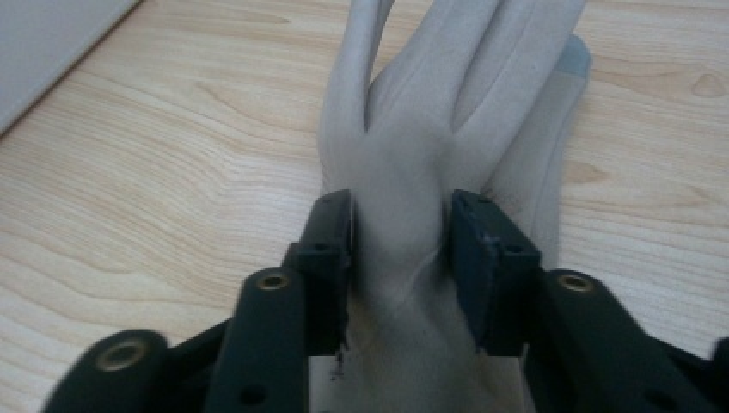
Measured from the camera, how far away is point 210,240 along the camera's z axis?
0.145 metres

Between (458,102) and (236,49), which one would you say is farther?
(236,49)

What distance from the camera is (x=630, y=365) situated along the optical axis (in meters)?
0.050

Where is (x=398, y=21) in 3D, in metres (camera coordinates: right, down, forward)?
(0.018, -0.100, 0.201)

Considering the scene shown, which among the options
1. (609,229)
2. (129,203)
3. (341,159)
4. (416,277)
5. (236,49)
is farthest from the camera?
(236,49)

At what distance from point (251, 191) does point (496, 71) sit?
0.102 metres

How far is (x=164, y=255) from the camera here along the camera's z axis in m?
0.143

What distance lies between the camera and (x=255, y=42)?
20.3 centimetres

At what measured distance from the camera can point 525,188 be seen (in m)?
0.108

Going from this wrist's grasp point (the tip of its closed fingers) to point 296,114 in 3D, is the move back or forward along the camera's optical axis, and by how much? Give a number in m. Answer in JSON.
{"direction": "forward", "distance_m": 0.061}

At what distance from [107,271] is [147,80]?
4.21 inches

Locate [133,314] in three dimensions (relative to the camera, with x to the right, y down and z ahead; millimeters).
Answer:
(-82, 39, 132)

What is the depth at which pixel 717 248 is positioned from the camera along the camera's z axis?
0.125m

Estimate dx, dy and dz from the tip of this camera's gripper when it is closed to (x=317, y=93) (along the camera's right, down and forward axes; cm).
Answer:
(-3.1, -6.0, 6.7)

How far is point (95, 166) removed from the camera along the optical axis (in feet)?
0.554

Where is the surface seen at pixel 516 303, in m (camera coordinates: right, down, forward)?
(0.028, 0.018, 0.069)

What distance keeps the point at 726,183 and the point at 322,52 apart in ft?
0.590

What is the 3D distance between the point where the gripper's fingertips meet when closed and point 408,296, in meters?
0.033

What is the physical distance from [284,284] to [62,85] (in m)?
0.215

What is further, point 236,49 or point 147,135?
point 236,49

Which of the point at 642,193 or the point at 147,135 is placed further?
the point at 147,135

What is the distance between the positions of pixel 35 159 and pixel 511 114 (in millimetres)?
208

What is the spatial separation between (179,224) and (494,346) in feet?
0.419

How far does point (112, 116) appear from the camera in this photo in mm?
184

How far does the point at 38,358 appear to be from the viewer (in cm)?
12.7

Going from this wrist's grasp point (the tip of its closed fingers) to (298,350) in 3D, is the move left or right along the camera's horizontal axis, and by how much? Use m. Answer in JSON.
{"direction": "left", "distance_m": 0.018}

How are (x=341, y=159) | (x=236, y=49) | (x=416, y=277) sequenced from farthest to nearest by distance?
(x=236, y=49) > (x=341, y=159) > (x=416, y=277)
